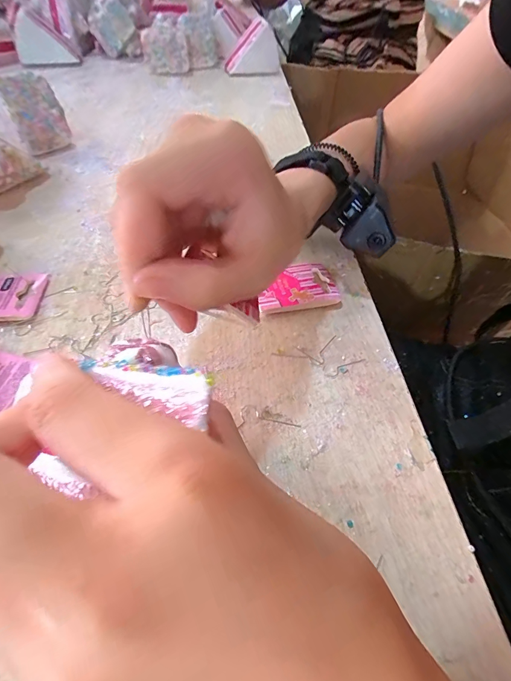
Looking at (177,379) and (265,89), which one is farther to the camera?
(265,89)

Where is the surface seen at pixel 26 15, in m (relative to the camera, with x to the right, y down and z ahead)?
(-0.341, -0.483, 0.523)

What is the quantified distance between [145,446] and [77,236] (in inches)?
10.61

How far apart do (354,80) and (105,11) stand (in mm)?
553

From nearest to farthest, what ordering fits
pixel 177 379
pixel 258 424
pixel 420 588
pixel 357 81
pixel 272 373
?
pixel 177 379, pixel 420 588, pixel 258 424, pixel 272 373, pixel 357 81

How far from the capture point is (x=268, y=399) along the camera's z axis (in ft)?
0.651

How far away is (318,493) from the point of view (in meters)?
0.165

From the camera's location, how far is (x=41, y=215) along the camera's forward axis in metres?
0.306

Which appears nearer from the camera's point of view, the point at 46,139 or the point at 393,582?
the point at 393,582

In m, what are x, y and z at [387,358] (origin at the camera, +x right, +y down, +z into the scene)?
(0.083, 0.012, 0.217)

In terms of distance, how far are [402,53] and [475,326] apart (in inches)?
32.35

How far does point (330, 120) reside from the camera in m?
0.849

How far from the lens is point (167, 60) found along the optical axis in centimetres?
54.2

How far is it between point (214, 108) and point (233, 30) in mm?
253

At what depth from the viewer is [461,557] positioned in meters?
0.150

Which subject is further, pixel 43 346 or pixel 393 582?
pixel 43 346

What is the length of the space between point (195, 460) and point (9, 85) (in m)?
0.438

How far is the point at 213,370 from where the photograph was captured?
8.24 inches

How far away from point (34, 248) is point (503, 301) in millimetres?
505

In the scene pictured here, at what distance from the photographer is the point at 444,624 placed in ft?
0.445

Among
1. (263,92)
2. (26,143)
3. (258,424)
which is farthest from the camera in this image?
(263,92)

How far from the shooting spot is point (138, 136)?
0.410m

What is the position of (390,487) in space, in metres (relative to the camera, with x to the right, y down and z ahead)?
(0.066, 0.072, 0.168)
